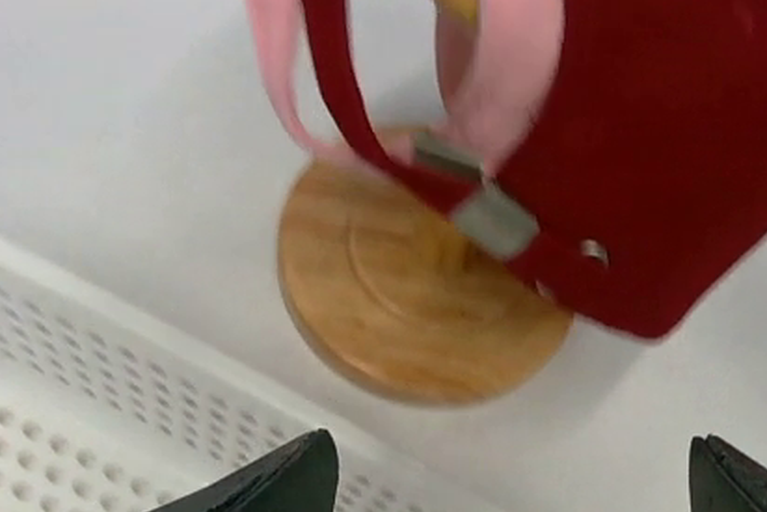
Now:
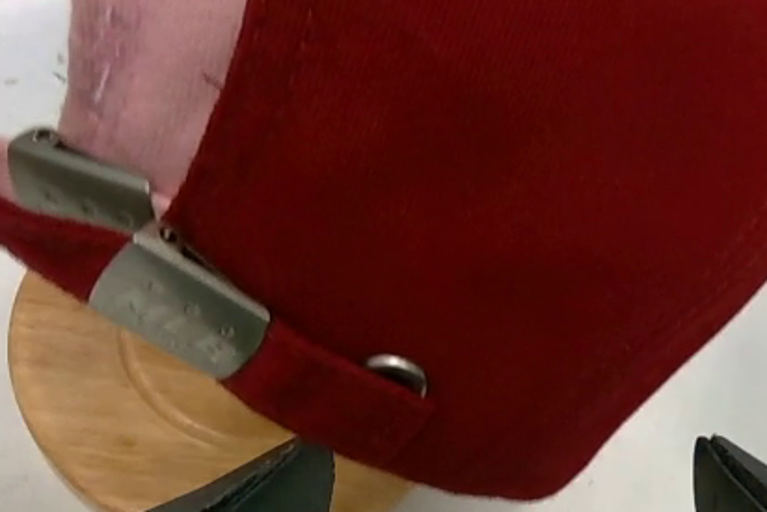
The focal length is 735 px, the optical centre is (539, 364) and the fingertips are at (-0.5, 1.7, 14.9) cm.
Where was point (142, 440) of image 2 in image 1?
[368, 322]
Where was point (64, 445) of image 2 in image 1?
[319, 324]
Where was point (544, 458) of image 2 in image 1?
[662, 310]
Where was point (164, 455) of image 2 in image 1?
[383, 332]
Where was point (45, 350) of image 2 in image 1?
[303, 261]
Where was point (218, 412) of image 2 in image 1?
[416, 304]
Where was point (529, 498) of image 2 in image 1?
[650, 337]
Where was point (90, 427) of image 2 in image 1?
[335, 313]
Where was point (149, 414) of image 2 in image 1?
[372, 304]
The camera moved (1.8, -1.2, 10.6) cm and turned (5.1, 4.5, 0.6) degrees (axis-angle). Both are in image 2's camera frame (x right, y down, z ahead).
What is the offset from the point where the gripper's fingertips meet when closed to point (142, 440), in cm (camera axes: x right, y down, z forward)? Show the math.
Same point in image 1: (368, 322)
Lens distortion: small
With the camera's turn undone = (368, 322) rotated by (-5.1, -4.5, -0.6) degrees = (306, 389)
Parallax in x = 306 - 142 = 164 px
Pixels from centre = 306 - 539 = -233 px
Depth = (focal length · move right - pixels from centre · move ahead) / parallax = (735 · 1.8 - (-233) · 10.6) / 164 = (1323 - (-2469.8)) / 164 = 3792.8 / 164 = 23.1 cm
Right of the camera = (x - centre x) · depth / focal length = (142 - 539) · 23.1 / 735 = -12.5 cm
Down from the camera = (y - centre y) · depth / focal length = (440 - 364) · 23.1 / 735 = 2.4 cm
From the fingertips = (right, down, depth) - fingertips = (-12.5, 2.4, 23.1) - (-0.5, 1.7, 14.9) = (-12.0, 0.7, 8.2) cm
Is that point where the fingertips would close? no
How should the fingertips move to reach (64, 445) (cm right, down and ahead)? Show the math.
Same point in image 1: (319, 324)
Lens distortion: small
With the camera's turn undone = (319, 324) rotated by (-5.1, -4.5, -0.6) degrees = (255, 392)
Parallax in x = 255 - 64 = 191 px
Pixels from centre = 255 - 539 = -284 px
Depth = (focal length · move right - pixels from centre · move ahead) / parallax = (735 · 1.8 - (-284) · 10.6) / 191 = (1323 - (-3010.4)) / 191 = 4333.4 / 191 = 22.7 cm
Right of the camera ≈ -14.9 cm
Down from the camera ≈ 2.6 cm
From the fingertips = (right, down, depth) - fingertips = (-14.9, 2.6, 22.7) - (-0.5, 1.7, 14.9) = (-14.4, 0.9, 7.8) cm
Is that point where the fingertips would close? no
